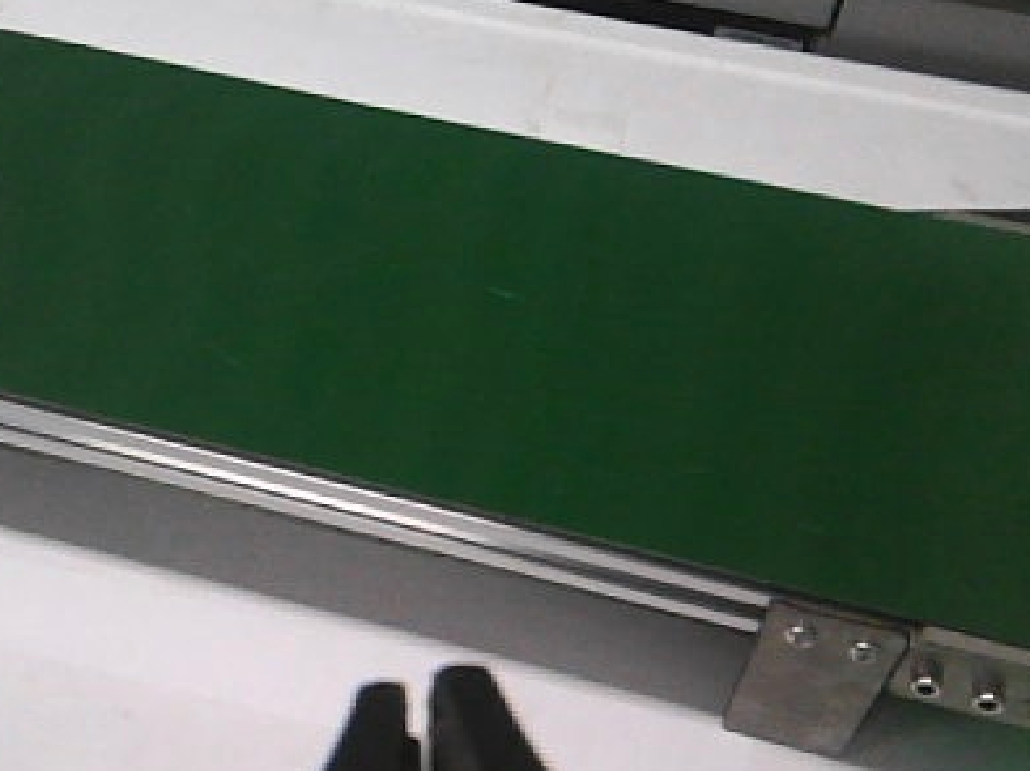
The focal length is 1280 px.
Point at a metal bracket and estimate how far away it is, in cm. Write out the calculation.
Position in the image: (814, 680)
Edges: (750, 660), (879, 695)
Size in the image = sqrt((879 - 750)^2 + (695 - 660)^2) = 134 px
True size ≈ 3.3 cm
Depth = focal length * true size / size in the image = 1280 * 3.3 / 134 = 31.5 cm
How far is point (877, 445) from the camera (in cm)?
34.9
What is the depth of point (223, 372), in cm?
35.9
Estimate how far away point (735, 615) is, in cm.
33.1
